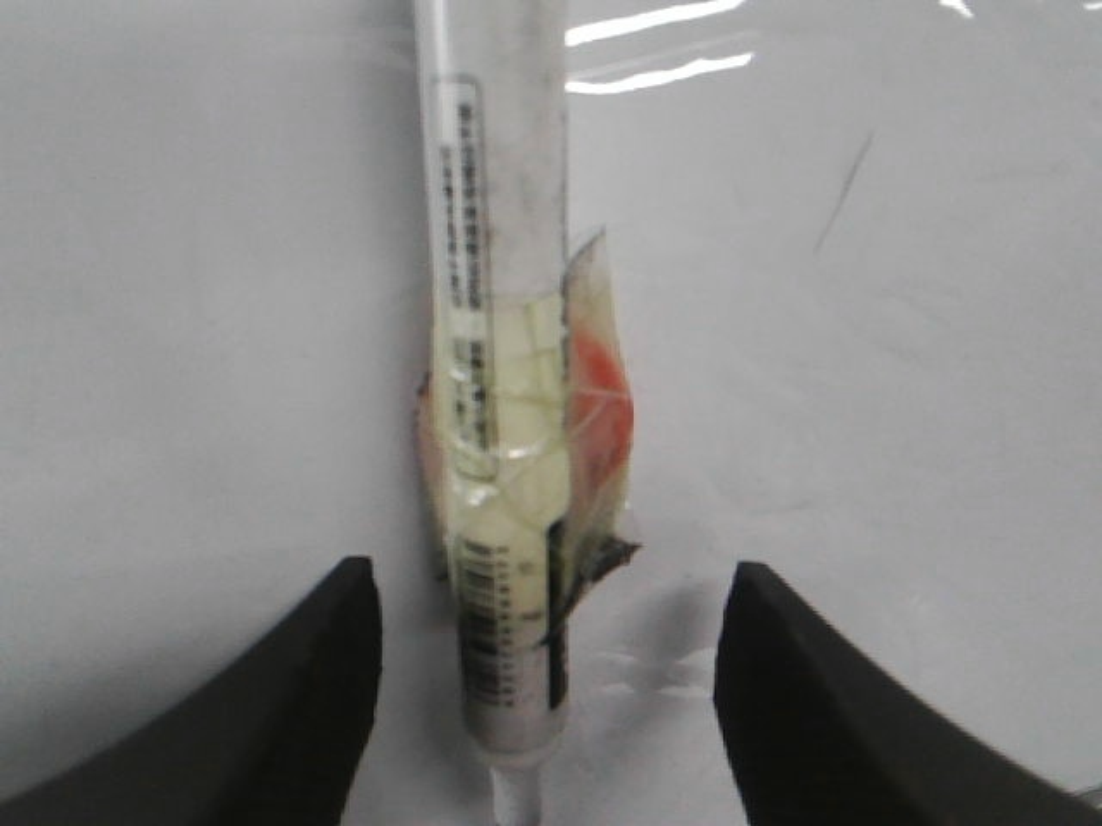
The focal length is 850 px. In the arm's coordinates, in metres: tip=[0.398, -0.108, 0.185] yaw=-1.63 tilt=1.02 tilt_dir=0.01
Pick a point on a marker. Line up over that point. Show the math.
Marker: pixel (500, 345)
Where the gripper would land: (548, 620)
Gap right in the image ~ -0.002 m
Gap up in the image ~ 0.013 m
Image right, in the arm's axes = (cos(yaw), sin(yaw)) = (cos(-1.63), sin(-1.63)) = (-0.059, -0.998)
Image up, in the arm's axes = (-sin(yaw), cos(yaw)) = (0.998, -0.059)
Move = gap right * image right + gap up * image up = -0.002 * (-0.059, -0.998) + 0.013 * (0.998, -0.059) = (0.013, 0.001) m
Target = tip + move = (0.398, -0.108) + (0.013, 0.001) = (0.411, -0.107) m
Distance to move = sqrt(0.013**2 + 0.001**2) = 0.013 m
Lined up already (within 0.02 m)? 0.013 < 0.02, so yes
